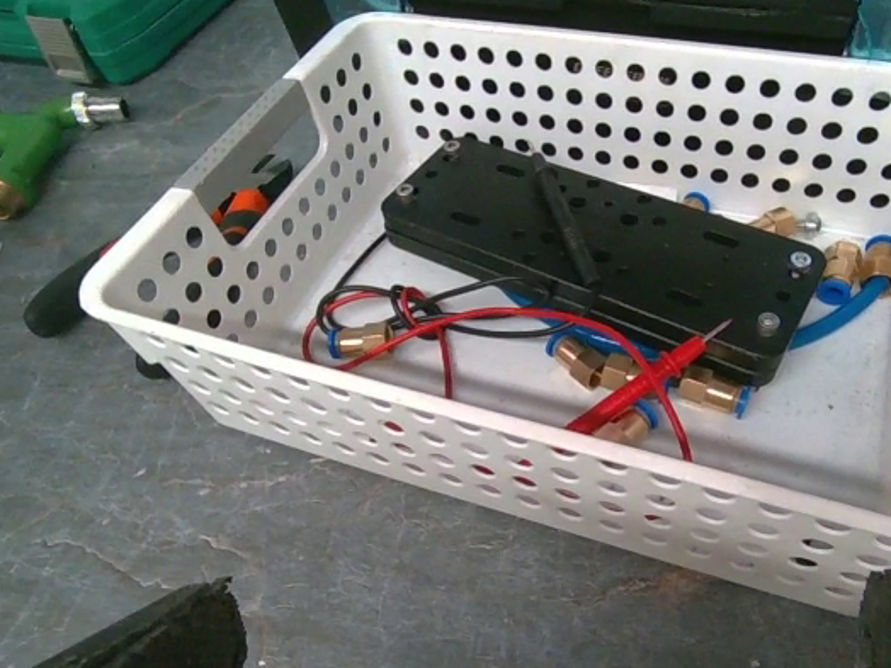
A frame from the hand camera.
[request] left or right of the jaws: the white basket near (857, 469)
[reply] Right
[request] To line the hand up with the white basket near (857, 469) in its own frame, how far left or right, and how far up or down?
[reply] 12.3 centimeters right, 6.9 centimeters down
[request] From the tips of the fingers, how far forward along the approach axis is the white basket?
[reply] Approx. 14.0 centimeters
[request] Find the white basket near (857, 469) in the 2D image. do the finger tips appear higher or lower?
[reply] Lower
